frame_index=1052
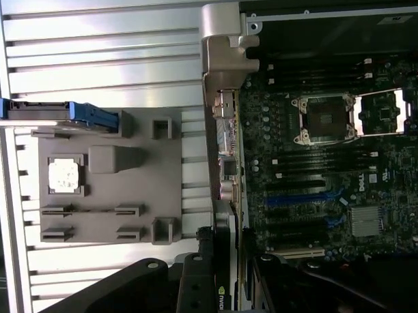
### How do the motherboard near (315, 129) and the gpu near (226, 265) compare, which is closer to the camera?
The gpu.

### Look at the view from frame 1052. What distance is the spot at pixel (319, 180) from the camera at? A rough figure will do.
40 cm.

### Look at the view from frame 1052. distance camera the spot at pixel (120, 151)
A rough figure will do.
29 cm.

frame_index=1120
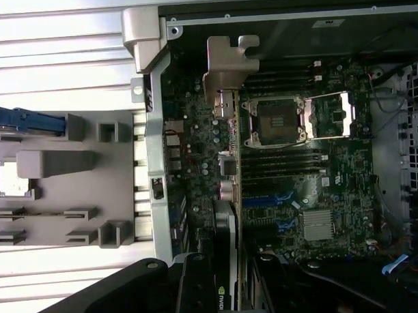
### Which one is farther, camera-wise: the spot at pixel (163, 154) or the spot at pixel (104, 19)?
The spot at pixel (104, 19).

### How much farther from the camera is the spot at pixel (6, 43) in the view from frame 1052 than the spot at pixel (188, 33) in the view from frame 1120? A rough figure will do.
15 cm.

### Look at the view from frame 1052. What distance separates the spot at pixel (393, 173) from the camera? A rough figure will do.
40 cm.

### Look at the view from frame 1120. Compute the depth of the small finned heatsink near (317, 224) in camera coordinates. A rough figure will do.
40 cm.

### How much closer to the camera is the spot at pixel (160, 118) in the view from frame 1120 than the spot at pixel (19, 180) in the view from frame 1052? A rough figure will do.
16 cm.

